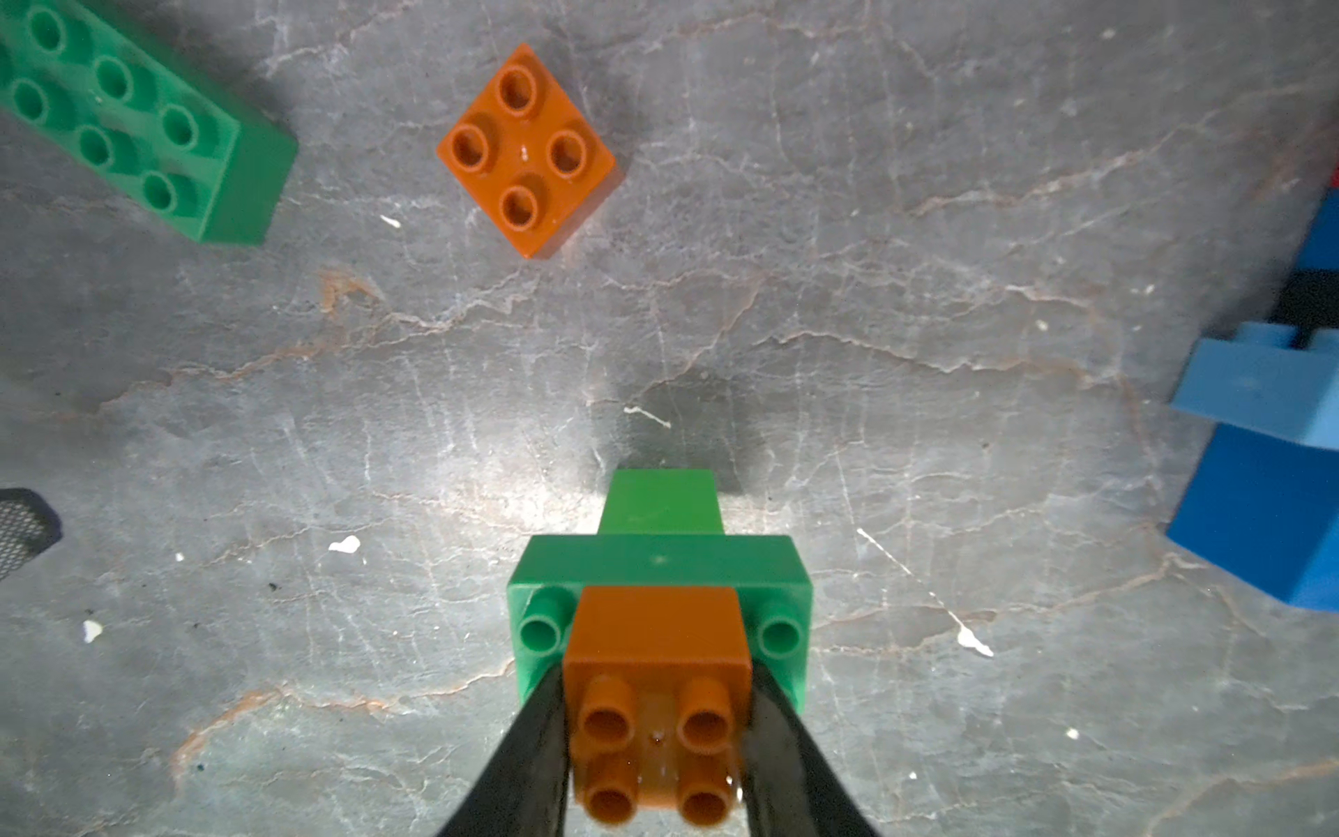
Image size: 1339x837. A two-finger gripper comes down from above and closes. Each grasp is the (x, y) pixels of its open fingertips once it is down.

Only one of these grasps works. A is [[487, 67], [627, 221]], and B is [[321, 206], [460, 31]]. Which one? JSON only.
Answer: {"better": "A", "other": "misses"}

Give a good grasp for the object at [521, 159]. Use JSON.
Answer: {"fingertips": [[473, 245], [616, 84]]}

